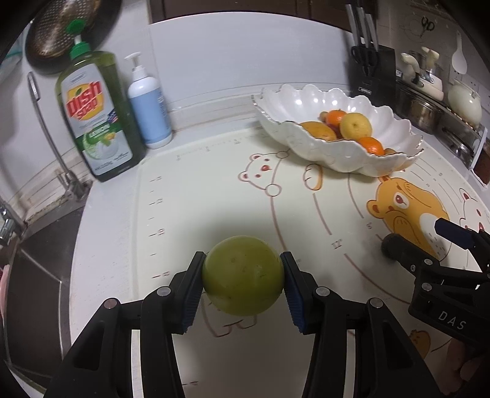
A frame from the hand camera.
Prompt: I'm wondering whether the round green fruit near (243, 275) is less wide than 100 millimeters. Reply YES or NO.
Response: YES

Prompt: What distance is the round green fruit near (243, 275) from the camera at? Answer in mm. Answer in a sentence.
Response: From the viewpoint of this photo, the round green fruit near (243, 275) is 86 millimeters away.

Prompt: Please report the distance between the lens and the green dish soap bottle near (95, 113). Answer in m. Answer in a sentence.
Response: The green dish soap bottle near (95, 113) appears at a camera distance of 0.185 meters.

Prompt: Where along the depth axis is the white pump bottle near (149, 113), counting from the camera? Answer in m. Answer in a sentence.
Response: The z-distance from the camera to the white pump bottle near (149, 113) is 0.261 meters.

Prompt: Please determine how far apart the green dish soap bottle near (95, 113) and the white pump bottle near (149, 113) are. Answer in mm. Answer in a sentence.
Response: The distance separating the green dish soap bottle near (95, 113) and the white pump bottle near (149, 113) is roughly 98 millimeters.

